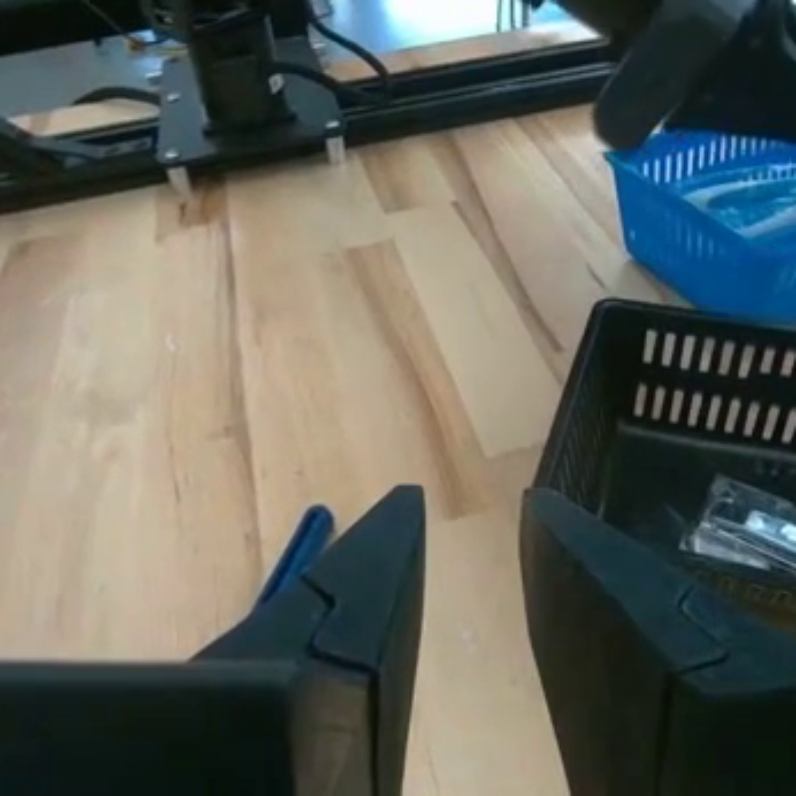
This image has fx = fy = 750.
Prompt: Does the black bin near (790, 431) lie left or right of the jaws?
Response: Right, judging by the image.

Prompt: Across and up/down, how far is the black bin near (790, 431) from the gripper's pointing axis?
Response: Shift 5.1 in right and 2.3 in down.

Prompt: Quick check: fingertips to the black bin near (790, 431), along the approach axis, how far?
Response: Around 6.3 in forward.

